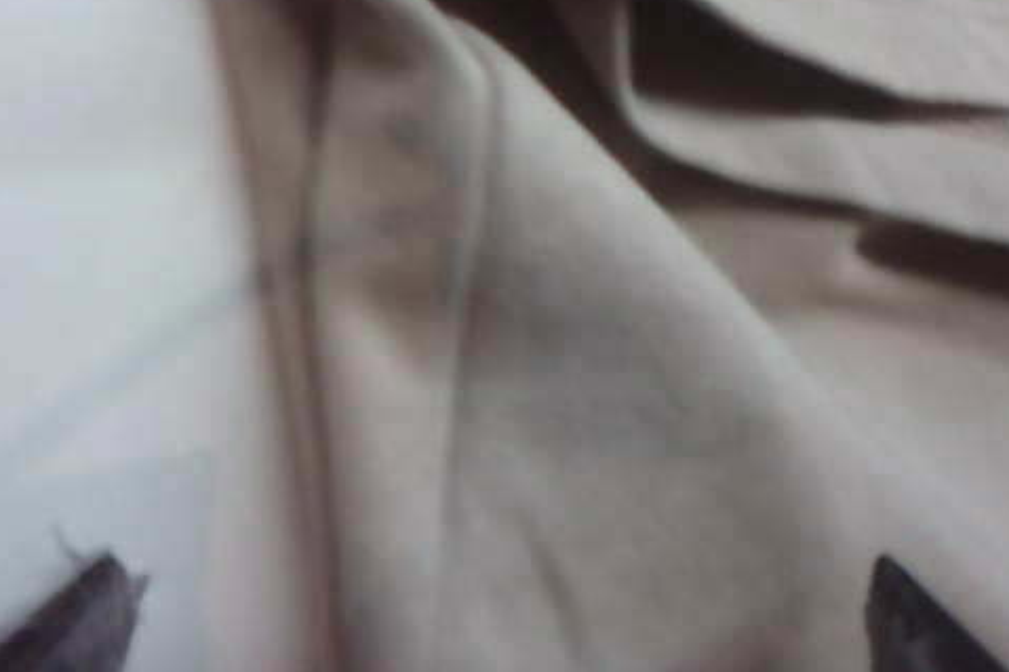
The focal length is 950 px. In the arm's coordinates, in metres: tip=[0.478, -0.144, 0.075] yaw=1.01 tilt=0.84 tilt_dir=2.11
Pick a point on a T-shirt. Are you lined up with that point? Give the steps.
T-shirt: at (584, 392)
Going straight down, the gripper lands at: (417, 559)
Offset right in the image ~ 0.019 m
Offset up in the image ~ 0.020 m
Image right, in the arm's axes = (cos(yaw), sin(yaw)) = (cos(1.01), sin(1.01)) = (0.532, 0.847)
Image up, in the arm's axes = (-sin(yaw), cos(yaw)) = (-0.847, 0.532)
Move = offset right * image right + offset up * image up = 0.019 * (0.532, 0.847) + 0.020 * (-0.847, 0.532) = (-0.007, 0.027) m
New position = tip + move = (0.478, -0.144) + (-0.007, 0.027) = (0.471, -0.117) m
Length of the move = sqrt((-0.007)**2 + 0.027**2) = 0.028 m
Lined up (within 0.02 m)? 0.028 >= 0.02, so no
